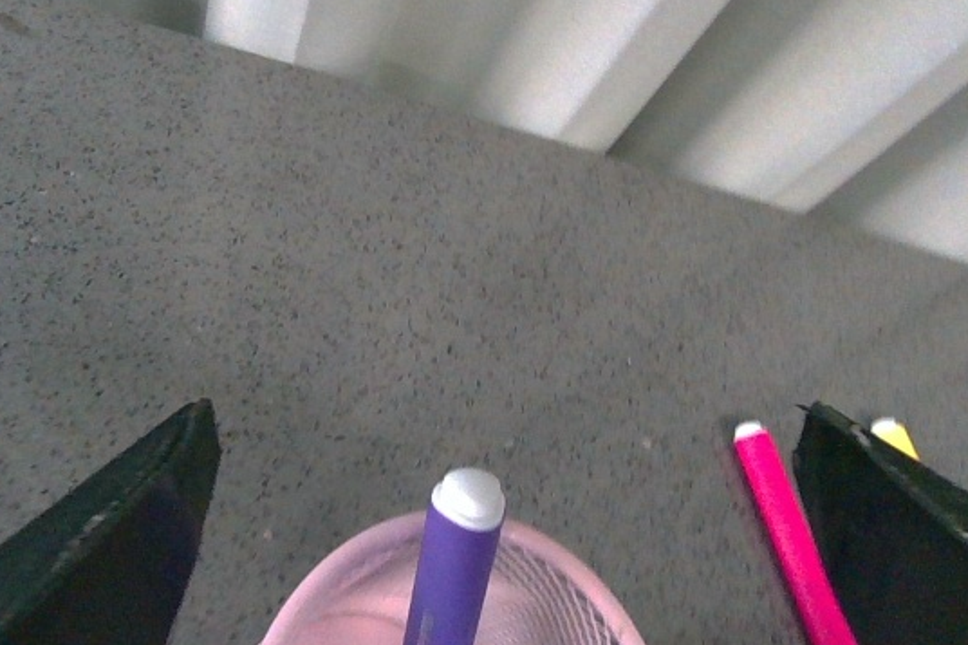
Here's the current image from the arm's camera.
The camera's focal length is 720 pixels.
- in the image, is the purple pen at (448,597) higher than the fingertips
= no
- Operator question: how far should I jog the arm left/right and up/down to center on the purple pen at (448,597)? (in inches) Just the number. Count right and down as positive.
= [-0.3, 2.0]
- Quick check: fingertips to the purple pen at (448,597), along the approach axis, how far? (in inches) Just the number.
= 0.5
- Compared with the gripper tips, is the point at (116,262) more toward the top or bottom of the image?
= top
